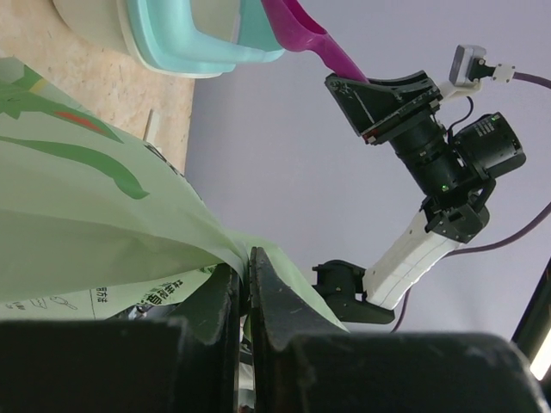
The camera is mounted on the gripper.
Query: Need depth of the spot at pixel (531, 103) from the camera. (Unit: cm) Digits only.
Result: 86.2
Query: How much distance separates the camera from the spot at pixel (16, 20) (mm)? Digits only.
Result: 281
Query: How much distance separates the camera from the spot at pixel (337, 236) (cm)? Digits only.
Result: 99.0
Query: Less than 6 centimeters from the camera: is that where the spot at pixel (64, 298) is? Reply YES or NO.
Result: NO
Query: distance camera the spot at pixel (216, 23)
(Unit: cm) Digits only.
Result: 67.9
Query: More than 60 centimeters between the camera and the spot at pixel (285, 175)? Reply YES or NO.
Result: YES
